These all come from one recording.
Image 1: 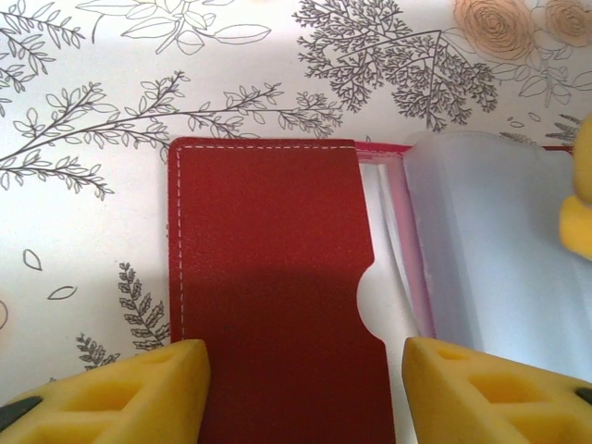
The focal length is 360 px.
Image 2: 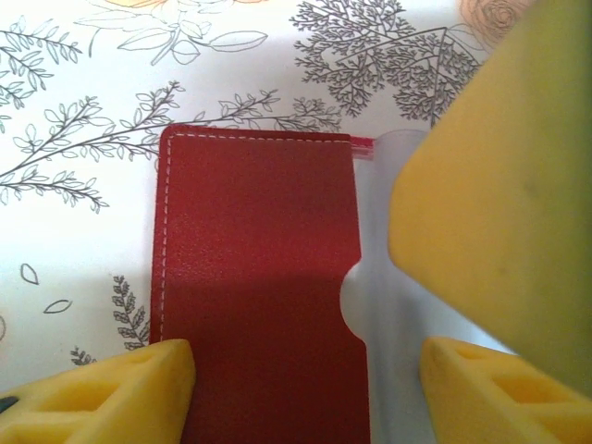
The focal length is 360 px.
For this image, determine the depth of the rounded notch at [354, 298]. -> 10.5 centimetres
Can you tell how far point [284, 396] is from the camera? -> 9.5 centimetres
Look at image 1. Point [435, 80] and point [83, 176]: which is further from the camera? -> point [435, 80]
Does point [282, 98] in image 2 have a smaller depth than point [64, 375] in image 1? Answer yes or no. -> no
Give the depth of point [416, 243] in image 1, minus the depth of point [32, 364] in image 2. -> 2.3 centimetres
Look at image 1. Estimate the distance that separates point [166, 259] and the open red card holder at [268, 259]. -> 3.0 centimetres
